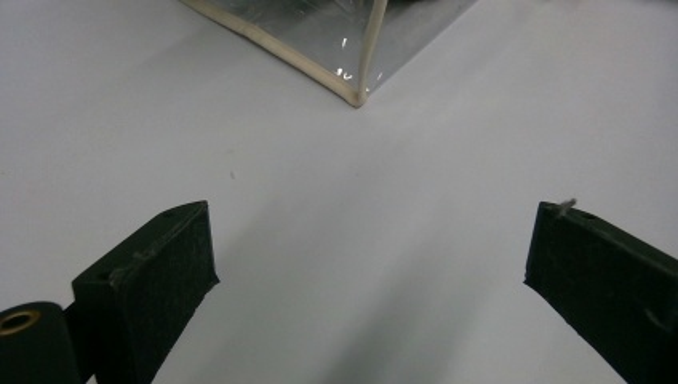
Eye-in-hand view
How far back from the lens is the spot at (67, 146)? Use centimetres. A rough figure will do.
21 cm
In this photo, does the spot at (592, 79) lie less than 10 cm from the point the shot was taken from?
no
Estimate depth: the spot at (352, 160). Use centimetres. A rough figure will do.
22 cm
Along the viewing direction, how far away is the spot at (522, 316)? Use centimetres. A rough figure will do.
18 cm
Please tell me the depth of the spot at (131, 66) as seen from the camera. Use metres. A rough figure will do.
0.25 m
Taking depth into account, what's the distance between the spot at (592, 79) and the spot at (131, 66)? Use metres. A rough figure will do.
0.35 m
